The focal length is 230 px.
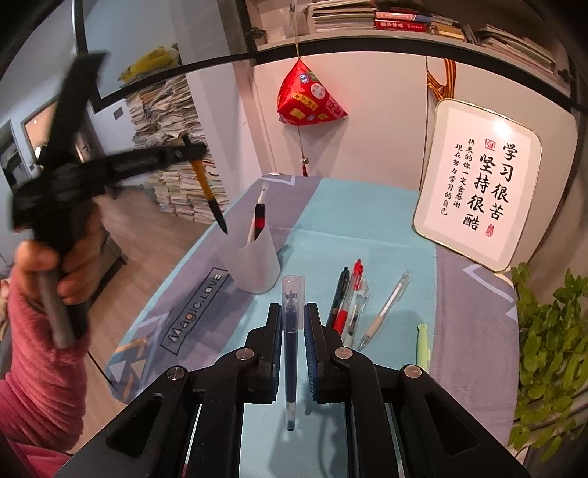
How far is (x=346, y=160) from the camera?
671 millimetres

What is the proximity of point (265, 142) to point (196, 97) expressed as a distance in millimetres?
328

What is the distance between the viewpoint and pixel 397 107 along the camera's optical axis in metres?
0.470

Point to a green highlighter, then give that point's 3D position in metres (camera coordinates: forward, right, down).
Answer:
(423, 346), at (0.216, 0.153, 0.111)

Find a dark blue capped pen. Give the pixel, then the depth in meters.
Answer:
(290, 331), 0.120 meters

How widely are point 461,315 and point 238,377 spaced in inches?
11.86

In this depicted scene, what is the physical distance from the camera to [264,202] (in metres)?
0.488

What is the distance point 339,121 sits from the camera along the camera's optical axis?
582mm

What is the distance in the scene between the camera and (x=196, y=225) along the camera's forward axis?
1.415m

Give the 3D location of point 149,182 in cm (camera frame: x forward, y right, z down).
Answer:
(142.0, -109.1, -52.7)

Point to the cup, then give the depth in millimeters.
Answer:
(254,261), 279 millimeters

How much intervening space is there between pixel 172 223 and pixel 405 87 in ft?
5.337

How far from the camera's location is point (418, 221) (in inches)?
13.30

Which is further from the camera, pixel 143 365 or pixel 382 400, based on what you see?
pixel 143 365

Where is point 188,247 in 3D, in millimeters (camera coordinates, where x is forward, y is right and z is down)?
(1276, -628, -22)

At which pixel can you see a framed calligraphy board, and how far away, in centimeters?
[478, 184], 24.8 centimeters

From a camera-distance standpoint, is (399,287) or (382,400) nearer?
(382,400)

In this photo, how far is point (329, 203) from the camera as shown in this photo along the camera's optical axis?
44.8 centimetres

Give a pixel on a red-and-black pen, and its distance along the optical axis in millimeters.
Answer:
(259, 221), 283 millimeters

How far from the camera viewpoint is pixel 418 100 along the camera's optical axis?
1.398 ft

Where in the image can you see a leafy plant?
(544, 353)

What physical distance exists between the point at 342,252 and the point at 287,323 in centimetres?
24.9

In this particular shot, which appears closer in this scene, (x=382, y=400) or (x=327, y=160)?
(x=382, y=400)
